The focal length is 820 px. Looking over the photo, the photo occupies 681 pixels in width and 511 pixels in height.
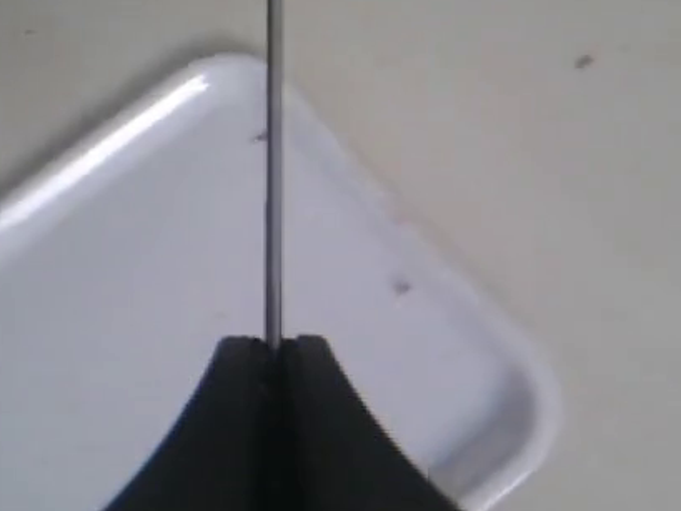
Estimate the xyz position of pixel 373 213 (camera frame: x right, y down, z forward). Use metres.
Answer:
(0.012, -0.015, 0.299)

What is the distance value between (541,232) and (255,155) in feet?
0.361

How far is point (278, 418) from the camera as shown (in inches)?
4.27

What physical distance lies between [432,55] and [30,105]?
174 millimetres

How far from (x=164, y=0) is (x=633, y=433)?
25.0 centimetres

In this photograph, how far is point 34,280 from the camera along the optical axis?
319mm

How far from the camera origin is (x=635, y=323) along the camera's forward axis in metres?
0.280

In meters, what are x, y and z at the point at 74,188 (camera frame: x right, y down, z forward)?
(-0.108, -0.027, 0.325)

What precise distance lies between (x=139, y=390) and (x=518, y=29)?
19.9cm

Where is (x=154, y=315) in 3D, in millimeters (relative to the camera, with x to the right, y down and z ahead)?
(-70, 23, 306)

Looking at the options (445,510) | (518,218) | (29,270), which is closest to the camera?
(445,510)

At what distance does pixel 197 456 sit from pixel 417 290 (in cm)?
21.2

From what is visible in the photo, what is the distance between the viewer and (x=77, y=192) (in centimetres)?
32.5

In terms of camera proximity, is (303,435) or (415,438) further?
(415,438)

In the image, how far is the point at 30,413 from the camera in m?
0.304

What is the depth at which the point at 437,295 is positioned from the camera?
0.948 ft

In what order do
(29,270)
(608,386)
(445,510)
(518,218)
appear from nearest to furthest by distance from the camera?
(445,510) < (608,386) < (518,218) < (29,270)

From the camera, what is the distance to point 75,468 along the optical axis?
29.6 cm

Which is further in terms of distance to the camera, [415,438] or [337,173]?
[337,173]

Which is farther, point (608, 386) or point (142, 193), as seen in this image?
point (142, 193)

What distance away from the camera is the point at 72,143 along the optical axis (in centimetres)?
33.7

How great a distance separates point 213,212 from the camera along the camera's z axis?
0.314 meters

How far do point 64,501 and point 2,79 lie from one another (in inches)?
7.23
